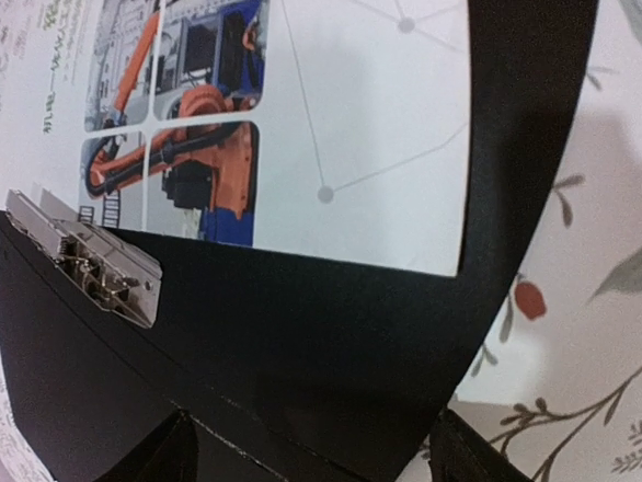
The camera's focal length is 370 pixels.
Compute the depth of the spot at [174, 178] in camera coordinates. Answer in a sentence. The depth is 11.8 cm.
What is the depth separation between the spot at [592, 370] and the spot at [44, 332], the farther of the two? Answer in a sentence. The gap is 10.8 cm.
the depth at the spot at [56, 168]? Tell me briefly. 15.3 cm from the camera.
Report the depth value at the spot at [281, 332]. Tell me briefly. Somewhere near 10.9 cm.
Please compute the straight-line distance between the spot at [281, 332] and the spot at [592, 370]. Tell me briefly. Roughly 8.9 cm in a straight line.
